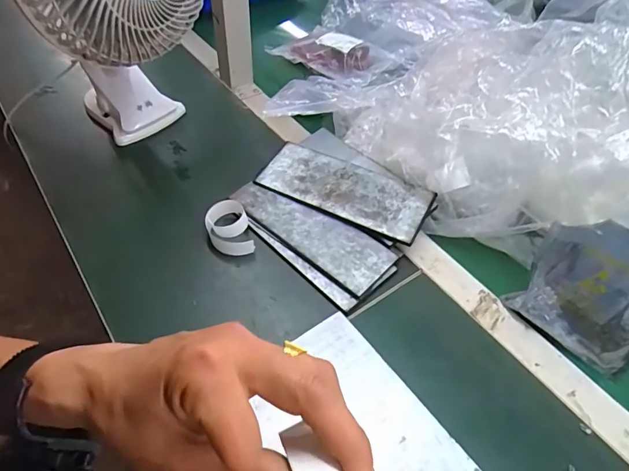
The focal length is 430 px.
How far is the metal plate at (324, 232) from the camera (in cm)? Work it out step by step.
Endpoints: (249, 182), (378, 280)
Real size ≈ 18.1 cm
Size in pixels = √((378 − 249)² + (280 − 182)²) = 162 px
Distance from the camera = focal length × real size / size in pixels = 430 × 18.1 / 162 = 48.0 cm
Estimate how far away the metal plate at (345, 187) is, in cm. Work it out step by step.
Endpoints: (267, 164), (423, 221)
Real size ≈ 19.6 cm
Size in pixels = √((423 − 267)² + (221 − 164)²) = 166 px
Distance from the camera = focal length × real size / size in pixels = 430 × 19.6 / 166 = 50.8 cm
